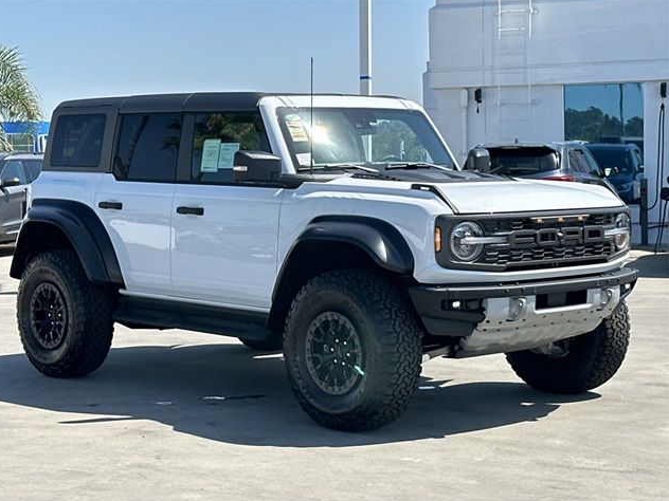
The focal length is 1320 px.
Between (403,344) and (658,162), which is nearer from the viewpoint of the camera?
(403,344)

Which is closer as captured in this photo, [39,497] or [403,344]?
[39,497]

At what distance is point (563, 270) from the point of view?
25.6ft

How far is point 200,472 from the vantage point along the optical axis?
666cm

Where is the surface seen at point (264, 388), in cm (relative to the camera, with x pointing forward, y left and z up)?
(926, 49, -97)

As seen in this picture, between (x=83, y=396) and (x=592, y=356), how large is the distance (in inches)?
134

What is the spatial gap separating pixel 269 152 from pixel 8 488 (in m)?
2.95

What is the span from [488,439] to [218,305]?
2.12m

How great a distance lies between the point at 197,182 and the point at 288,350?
5.20 feet

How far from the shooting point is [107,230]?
9365mm

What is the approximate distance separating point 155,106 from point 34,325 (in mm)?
1859

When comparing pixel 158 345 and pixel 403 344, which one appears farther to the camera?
pixel 158 345

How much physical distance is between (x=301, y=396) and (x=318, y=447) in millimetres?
565

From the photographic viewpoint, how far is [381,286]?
24.7 ft

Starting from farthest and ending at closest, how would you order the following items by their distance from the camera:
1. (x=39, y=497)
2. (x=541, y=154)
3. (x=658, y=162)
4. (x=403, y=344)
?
(x=658, y=162) → (x=541, y=154) → (x=403, y=344) → (x=39, y=497)

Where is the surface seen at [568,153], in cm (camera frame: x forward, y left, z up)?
(1813, -321, 133)

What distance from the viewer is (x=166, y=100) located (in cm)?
932

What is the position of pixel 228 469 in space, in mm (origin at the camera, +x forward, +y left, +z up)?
(6729, 541, -1116)

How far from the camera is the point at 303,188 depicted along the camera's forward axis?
809 cm

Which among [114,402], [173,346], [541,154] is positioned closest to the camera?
[114,402]

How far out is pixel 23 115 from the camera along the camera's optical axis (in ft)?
93.8

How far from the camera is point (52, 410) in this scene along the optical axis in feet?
27.8

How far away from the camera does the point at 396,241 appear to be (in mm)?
7454
